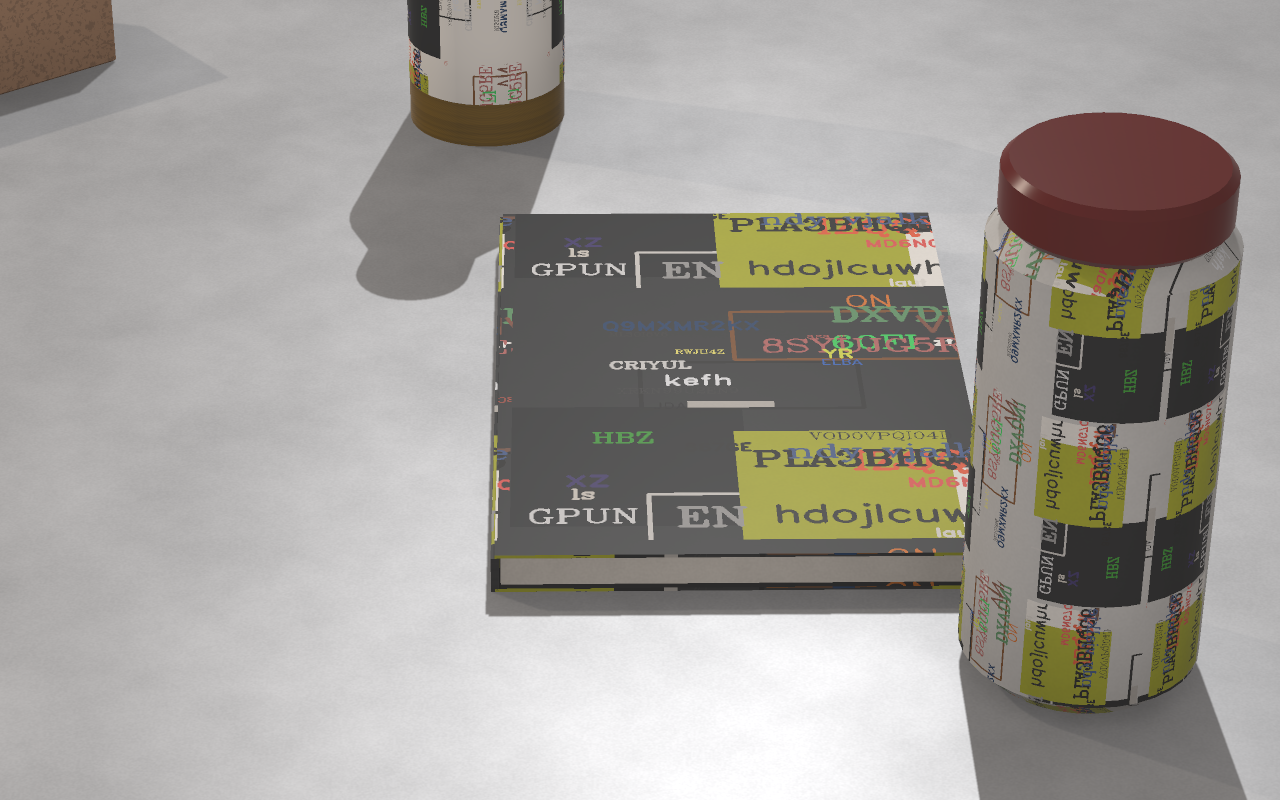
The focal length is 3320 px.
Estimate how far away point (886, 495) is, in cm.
88.4
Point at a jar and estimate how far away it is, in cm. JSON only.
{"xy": [1099, 409], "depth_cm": 76.8}
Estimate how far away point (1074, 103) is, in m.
1.12
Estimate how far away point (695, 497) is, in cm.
88.2
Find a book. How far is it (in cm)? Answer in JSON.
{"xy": [726, 404], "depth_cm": 92.5}
